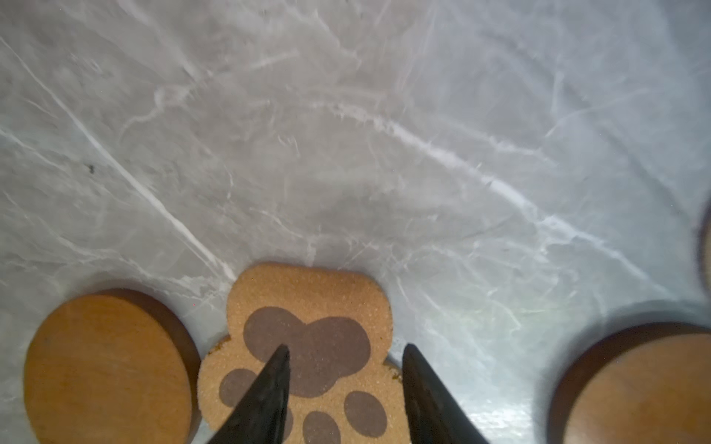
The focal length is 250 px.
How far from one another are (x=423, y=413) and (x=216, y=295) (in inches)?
4.82

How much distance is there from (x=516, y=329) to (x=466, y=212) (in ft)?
0.193

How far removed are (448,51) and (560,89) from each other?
2.23 inches

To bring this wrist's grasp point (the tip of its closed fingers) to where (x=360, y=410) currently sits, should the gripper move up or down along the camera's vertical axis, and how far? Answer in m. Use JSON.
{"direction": "down", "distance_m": 0.042}

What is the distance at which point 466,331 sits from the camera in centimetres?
12.5

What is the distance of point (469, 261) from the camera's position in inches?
4.91

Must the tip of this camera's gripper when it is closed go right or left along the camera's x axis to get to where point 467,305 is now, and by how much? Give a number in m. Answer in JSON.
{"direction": "right", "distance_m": 0.062}

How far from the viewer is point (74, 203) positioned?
0.510ft

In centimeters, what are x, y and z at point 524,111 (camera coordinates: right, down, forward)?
(8.8, -4.9, 12.3)

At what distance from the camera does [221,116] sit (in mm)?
143

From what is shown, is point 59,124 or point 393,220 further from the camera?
point 59,124

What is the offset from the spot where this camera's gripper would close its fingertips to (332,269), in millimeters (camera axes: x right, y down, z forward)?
(-7, -25, 41)

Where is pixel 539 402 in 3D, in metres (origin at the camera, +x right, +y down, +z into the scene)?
(0.094, 0.084, 0.122)

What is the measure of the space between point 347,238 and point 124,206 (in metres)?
0.137

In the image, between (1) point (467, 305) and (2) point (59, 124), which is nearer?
(1) point (467, 305)

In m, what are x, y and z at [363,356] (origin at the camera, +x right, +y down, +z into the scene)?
(0.008, 0.066, 0.127)

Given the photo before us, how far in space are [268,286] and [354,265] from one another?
4.7cm

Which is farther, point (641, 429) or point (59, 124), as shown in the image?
point (59, 124)

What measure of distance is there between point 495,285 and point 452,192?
0.048m

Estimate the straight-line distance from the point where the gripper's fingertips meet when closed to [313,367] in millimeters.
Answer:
47

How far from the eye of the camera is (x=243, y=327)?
136 millimetres

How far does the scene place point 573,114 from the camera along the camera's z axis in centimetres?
12.0

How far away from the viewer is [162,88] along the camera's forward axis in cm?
14.7

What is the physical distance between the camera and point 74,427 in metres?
0.146

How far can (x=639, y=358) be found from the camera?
0.354 ft
